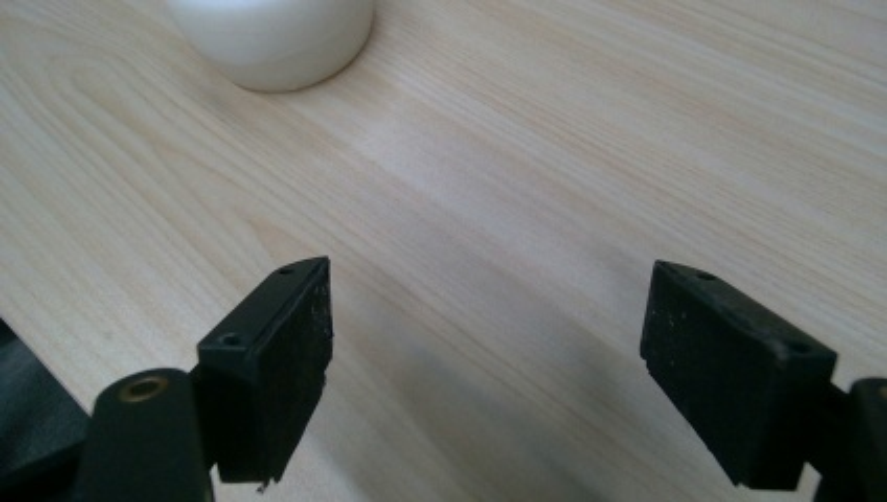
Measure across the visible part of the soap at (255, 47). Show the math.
Actual size ≈ 5.3 cm
Opposite edges: (195, 47), (362, 47)
Apparent size = 362 - 195 = 167 px
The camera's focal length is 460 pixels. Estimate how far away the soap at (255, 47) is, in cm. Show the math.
Distance from the camera = focal length · actual size / apparent size = 460 · 5.3 / 167 = 14.6 cm
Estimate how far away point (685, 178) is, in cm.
13.7
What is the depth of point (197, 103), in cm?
16.1
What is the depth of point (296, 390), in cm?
7.6
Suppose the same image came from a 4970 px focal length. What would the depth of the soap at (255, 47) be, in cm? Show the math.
Distance from the camera = focal length · actual size / apparent size = 4970 · 5.3 / 167 = 157.7 cm
